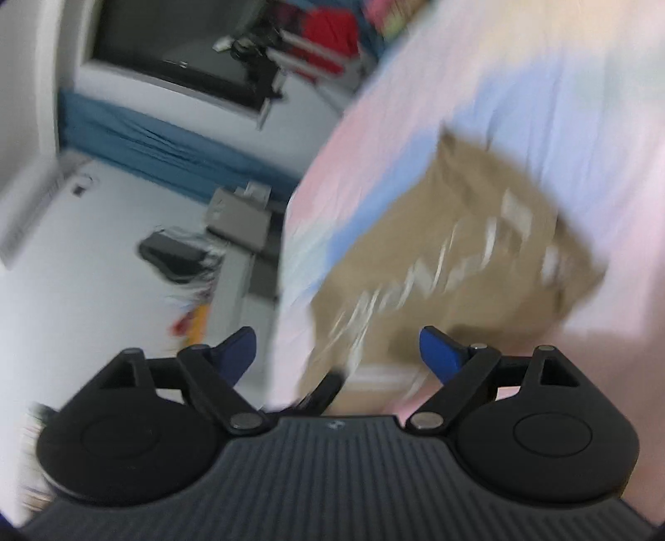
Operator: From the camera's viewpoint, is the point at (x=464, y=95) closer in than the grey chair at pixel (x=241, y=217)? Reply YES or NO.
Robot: YES.
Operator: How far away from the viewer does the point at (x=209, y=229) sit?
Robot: 143.8 cm.
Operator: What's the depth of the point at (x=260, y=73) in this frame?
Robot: 156.6 cm.
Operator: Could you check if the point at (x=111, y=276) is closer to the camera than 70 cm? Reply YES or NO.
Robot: NO.
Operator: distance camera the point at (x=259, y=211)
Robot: 174.0 cm.
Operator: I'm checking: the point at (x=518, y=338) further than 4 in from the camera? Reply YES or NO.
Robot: YES.
